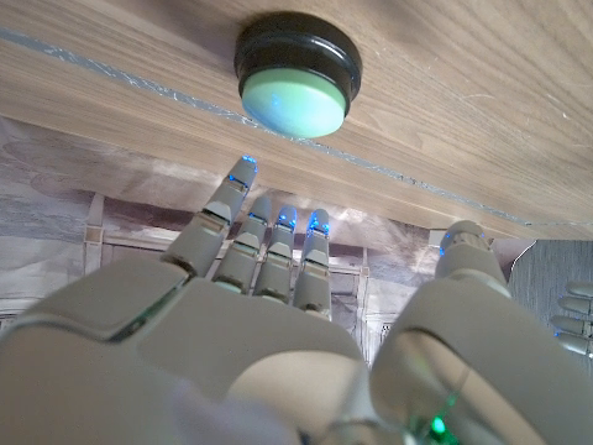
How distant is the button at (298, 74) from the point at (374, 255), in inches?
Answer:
Approximately 25.2 inches.
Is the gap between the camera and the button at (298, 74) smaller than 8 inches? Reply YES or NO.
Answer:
YES
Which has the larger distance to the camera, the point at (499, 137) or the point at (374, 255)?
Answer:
The point at (374, 255).
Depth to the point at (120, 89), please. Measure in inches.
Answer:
It's about 10.2 inches away.
